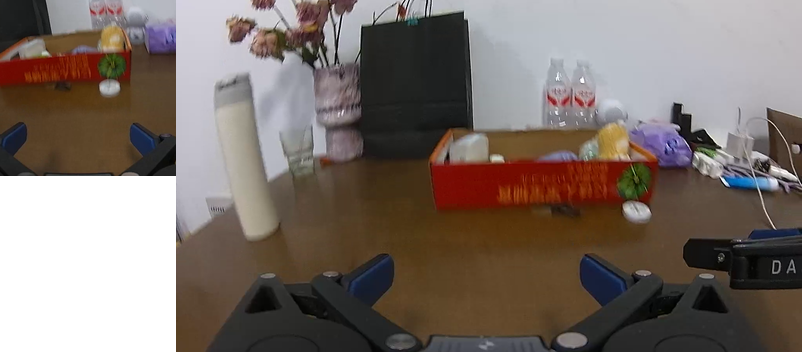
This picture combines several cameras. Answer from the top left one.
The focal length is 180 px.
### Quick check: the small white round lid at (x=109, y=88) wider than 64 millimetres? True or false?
false

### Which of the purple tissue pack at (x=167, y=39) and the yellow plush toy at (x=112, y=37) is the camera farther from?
purple tissue pack

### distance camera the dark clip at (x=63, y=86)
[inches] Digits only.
15

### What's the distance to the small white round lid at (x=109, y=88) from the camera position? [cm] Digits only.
34

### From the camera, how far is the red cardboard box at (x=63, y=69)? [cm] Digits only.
38

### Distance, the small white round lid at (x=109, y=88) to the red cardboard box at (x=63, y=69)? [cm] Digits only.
11

